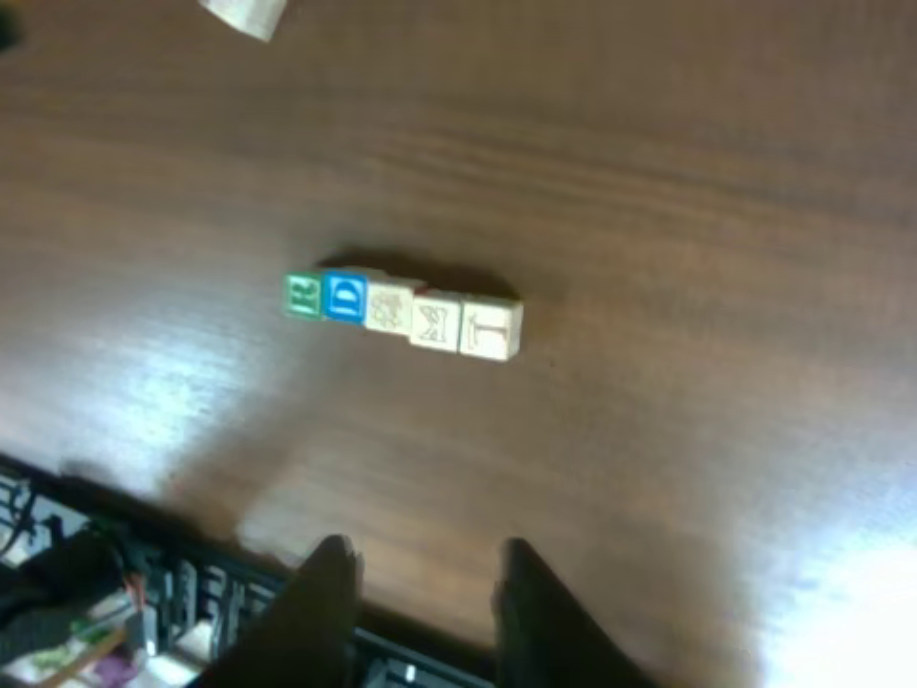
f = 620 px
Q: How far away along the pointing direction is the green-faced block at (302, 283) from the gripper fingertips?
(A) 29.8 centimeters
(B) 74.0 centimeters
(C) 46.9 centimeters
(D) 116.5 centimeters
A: A
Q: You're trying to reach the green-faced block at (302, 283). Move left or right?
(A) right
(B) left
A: B
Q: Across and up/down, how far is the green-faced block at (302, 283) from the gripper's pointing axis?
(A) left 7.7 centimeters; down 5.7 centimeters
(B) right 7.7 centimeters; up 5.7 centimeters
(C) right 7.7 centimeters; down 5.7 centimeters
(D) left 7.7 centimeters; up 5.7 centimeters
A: A
